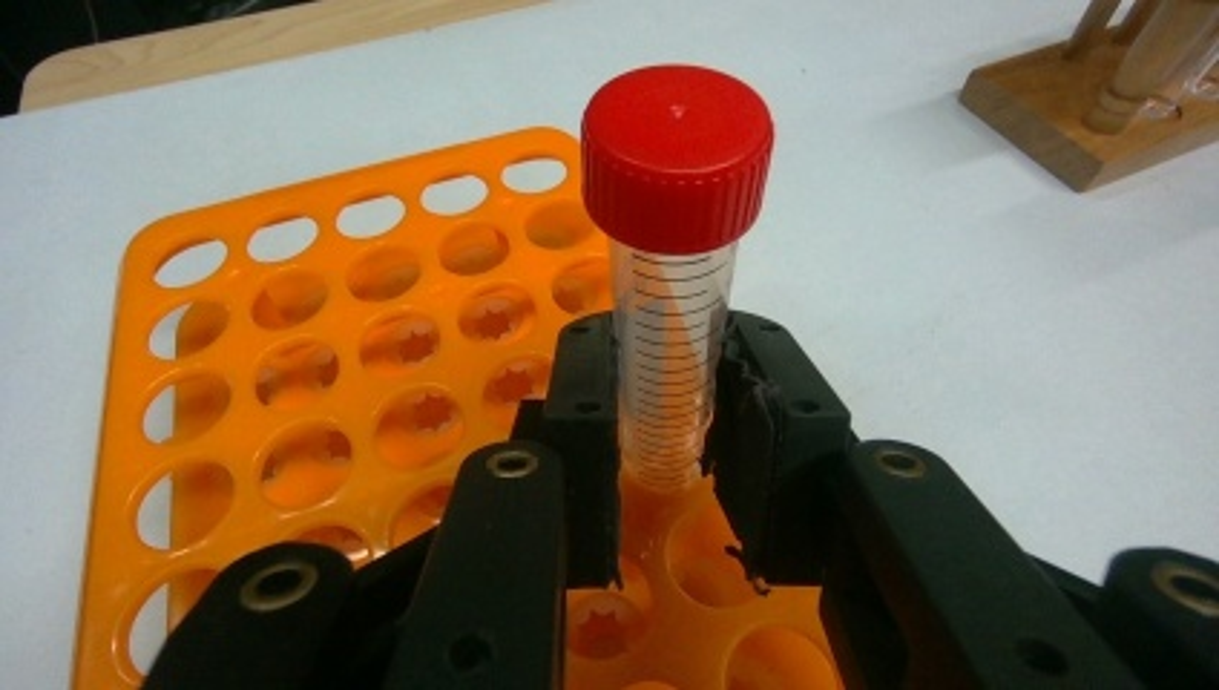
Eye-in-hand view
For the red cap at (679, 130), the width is 0.017 m.
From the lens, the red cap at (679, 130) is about 0.057 m away.
